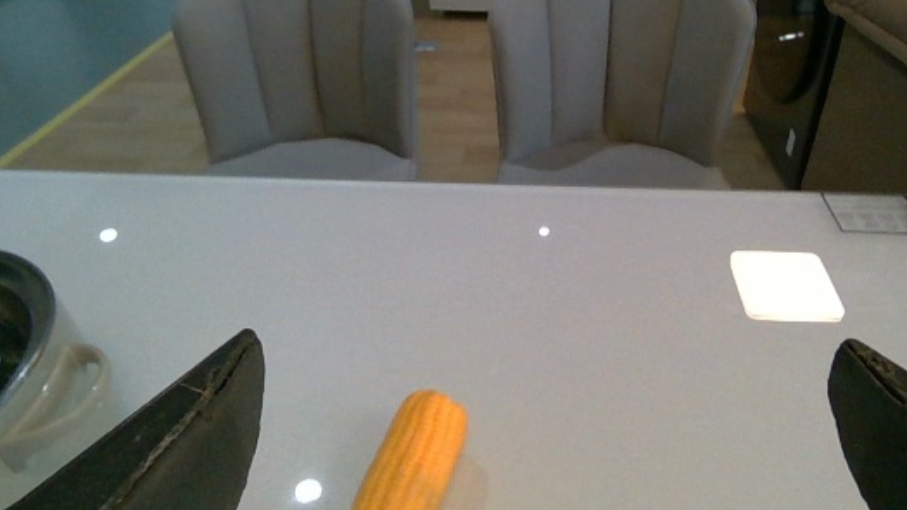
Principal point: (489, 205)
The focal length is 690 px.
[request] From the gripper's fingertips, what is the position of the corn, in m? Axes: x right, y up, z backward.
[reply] (-0.062, -0.153, -0.310)
